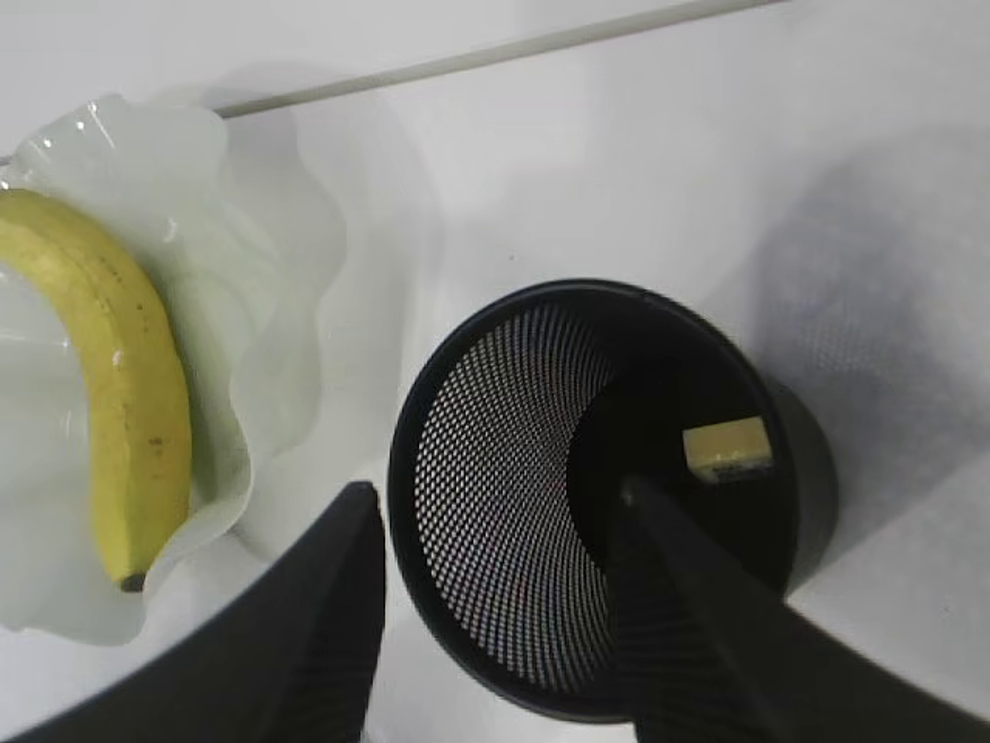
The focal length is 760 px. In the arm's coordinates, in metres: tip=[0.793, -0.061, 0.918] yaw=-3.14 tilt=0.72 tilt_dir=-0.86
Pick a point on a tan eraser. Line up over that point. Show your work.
Tan eraser: at (723, 452)
Spot straight below the gripper: (685, 461)
Error right in the image ≈ 0.015 m
Error up in the image ≈ 0.004 m
Image right, in the arm's axes = (cos(yaw), sin(yaw)) = (cos(-3.14), sin(-3.14)) = (-1.000, -0.002)
Image up, in the arm's axes = (-sin(yaw), cos(yaw)) = (0.002, -1.000)
Move = error right * image right + error up * image up = 0.015 * (-1.000, -0.002) + 0.004 * (0.002, -1.000) = (-0.015, -0.004) m
New position = tip + move = (0.793, -0.061) + (-0.015, -0.004) = (0.778, -0.065) m
Length of the move = sqrt((-0.015)^2 + (-0.004)^2) = 0.016 m
Lined up already (within 0.02 m)? 0.016 < 0.02, so yes
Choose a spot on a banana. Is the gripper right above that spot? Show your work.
Banana: at (104, 301)
Spot straight below the gripper: (685, 461)
Error right in the image ≈ -0.245 m
Error up in the image ≈ 0.064 m
Image right, in the arm's axes = (cos(yaw), sin(yaw)) = (cos(-3.14), sin(-3.14)) = (-1.000, -0.002)
Image up, in the arm's axes = (-sin(yaw), cos(yaw)) = (0.002, -1.000)
Move = error right * image right + error up * image up = -0.245 * (-1.000, -0.002) + 0.064 * (0.002, -1.000) = (0.245, -0.064) m
New position = tip + move = (0.793, -0.061) + (0.245, -0.064) = (1.038, -0.125) m
Length of the move = sqrt(0.245^2 + (-0.064)^2) = 0.253 m
Lined up (within 0.02 m)? 0.253 >= 0.02, so no
